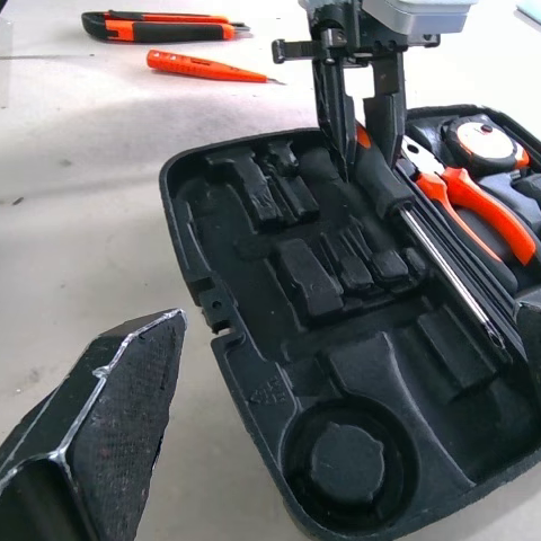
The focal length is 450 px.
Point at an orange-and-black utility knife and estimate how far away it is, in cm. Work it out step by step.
Location: (160, 26)
Edge pixels: (82, 25), (249, 32)
Size in pixels = sqrt((249 - 82)^2 + (32 - 25)^2) = 167 px
True size: about 15.3 cm
Distance = focal length * true size / size in pixels = 450 * 15.3 / 167 = 41.2 cm
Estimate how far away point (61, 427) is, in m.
0.06
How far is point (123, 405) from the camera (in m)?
0.07
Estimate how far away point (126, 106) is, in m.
0.34
